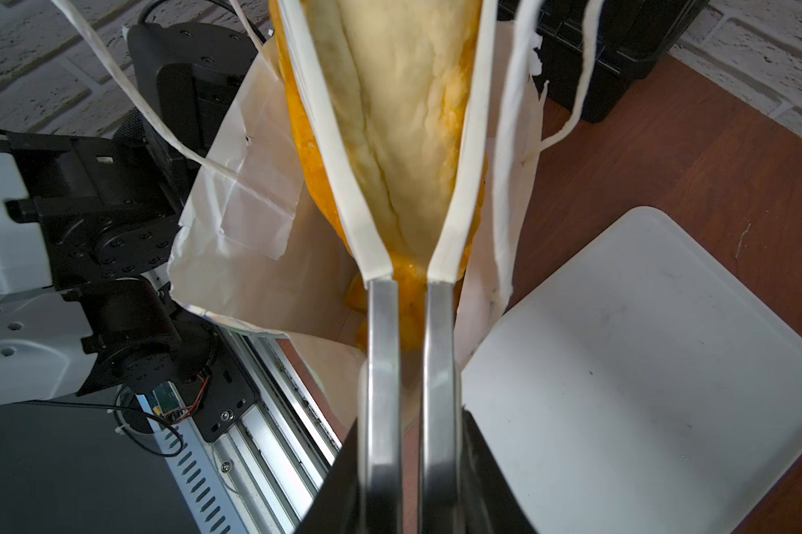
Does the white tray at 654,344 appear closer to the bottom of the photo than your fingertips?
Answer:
no
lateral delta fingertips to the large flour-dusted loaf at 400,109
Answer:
left 0.2 inches
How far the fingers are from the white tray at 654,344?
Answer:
approximately 14.7 inches
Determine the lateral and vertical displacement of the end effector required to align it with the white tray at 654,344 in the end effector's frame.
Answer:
right 10.7 inches and down 5.9 inches
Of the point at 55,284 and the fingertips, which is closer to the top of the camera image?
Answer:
the point at 55,284
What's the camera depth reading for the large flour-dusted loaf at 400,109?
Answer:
approximately 3.3 inches
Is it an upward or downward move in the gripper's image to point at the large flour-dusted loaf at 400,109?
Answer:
up
